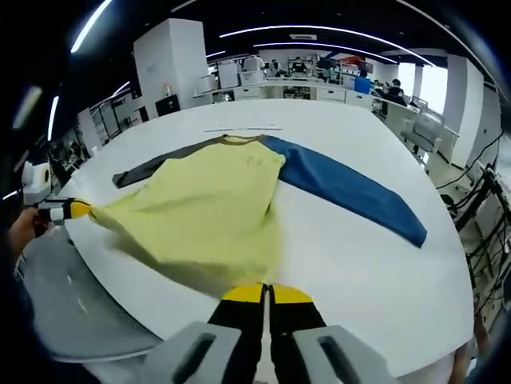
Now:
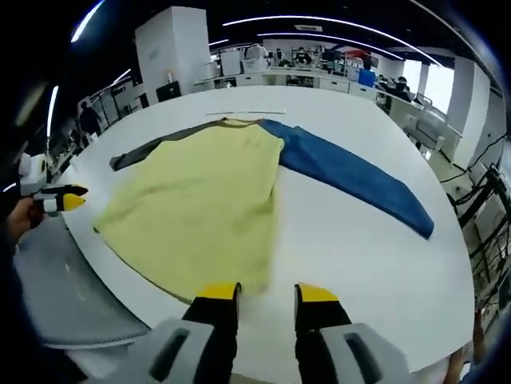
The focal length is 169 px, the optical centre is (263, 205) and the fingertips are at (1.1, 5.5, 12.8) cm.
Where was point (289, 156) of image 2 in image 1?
[288, 171]
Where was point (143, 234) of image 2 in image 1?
[151, 251]
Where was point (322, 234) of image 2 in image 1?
[319, 246]
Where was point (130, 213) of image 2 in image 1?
[137, 229]
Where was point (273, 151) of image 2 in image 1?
[274, 167]
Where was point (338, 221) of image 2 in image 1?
[334, 234]
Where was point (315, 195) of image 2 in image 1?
[313, 209]
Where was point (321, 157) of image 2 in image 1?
[318, 172]
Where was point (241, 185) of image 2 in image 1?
[244, 202]
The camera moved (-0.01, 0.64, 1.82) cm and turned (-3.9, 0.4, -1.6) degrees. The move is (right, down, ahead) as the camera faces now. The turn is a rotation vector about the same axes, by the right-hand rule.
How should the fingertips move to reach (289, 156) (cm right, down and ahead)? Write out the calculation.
Match in image 1: (288, 171)
Lens distortion: small
Without the rotation = (288, 171) rotated by (3.9, -0.4, 1.6) degrees = (288, 160)
Parallax in y = 160 - 156 = 4 px, too small to triangulate
Estimated depth ≈ 28.7 cm
Right of the camera ≈ 4.6 cm
Down from the camera ≈ -8.7 cm
From the fingertips = (right, down, depth) - fingertips = (4.6, -8.7, 28.7) - (1.1, 5.5, 12.8) = (3.5, -14.2, 15.9) cm
Would the fingertips close on that exact spot? no
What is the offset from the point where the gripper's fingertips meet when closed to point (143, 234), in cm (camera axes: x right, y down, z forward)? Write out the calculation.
Match in image 1: (151, 251)
Lens distortion: too large to triangulate
Estimated depth ≈ 19.9 cm
Right of the camera ≈ -17.5 cm
Down from the camera ≈ 4.2 cm
From the fingertips = (right, down, depth) - fingertips = (-17.5, 4.2, 19.9) - (1.1, 5.5, 12.8) = (-18.6, -1.3, 7.1) cm
Would the fingertips close on that exact spot? no
